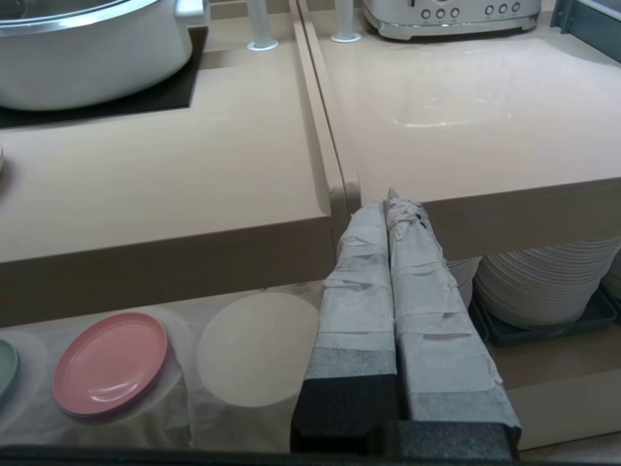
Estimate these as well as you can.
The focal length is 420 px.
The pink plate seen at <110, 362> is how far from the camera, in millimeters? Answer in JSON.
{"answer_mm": 755}
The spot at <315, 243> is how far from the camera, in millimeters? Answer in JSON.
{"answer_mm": 403}
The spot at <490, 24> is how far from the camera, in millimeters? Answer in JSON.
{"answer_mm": 663}
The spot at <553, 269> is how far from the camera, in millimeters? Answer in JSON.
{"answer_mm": 658}
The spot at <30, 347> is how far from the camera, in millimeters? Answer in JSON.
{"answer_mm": 813}
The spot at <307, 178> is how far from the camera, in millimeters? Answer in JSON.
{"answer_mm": 430}
